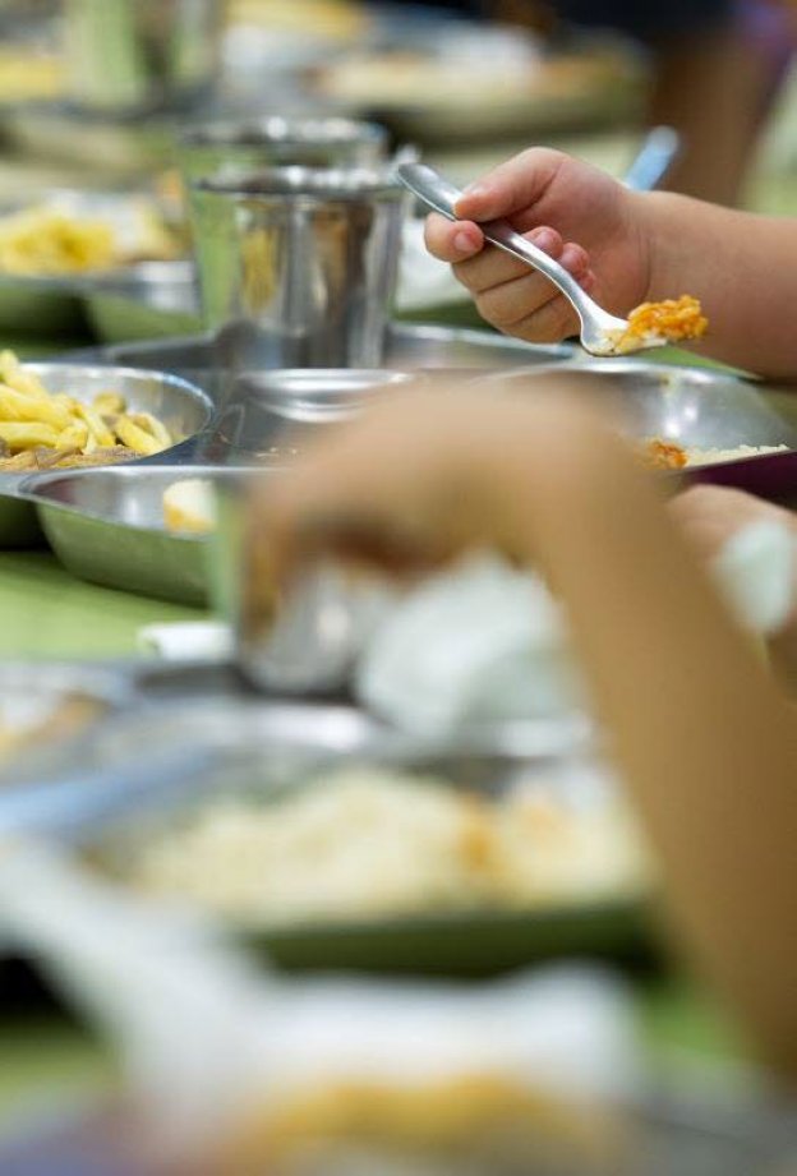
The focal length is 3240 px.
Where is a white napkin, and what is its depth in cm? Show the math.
Position in the image: (470, 653)
Opposite edges: (355, 676), (565, 635)
Span in pixels = sqrt((565 - 355)**2 + (676 - 635)**2) = 214 px
Real span ~ 9.0 cm
Distance from the camera = focal length * real span / span in pixels = 3240 * 9.0 / 214 = 136.3 cm
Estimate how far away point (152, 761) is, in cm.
130.1
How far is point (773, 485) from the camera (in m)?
1.783
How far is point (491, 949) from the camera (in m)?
1.217
